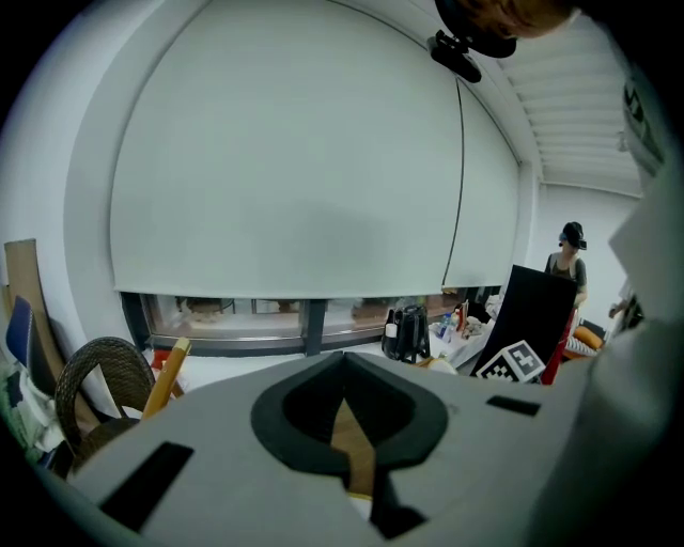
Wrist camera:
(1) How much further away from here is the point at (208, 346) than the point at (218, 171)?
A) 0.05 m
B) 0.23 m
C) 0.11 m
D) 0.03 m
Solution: B
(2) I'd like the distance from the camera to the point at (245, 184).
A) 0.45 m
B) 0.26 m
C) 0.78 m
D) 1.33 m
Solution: A
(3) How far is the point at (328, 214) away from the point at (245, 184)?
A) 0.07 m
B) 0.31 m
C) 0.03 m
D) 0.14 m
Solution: B
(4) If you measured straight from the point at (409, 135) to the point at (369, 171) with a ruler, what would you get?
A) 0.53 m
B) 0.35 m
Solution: B
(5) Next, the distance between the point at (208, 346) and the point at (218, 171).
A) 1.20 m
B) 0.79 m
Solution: B
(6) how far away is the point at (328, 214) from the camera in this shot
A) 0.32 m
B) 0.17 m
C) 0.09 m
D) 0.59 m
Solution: D
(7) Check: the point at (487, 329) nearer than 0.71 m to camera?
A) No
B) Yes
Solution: A
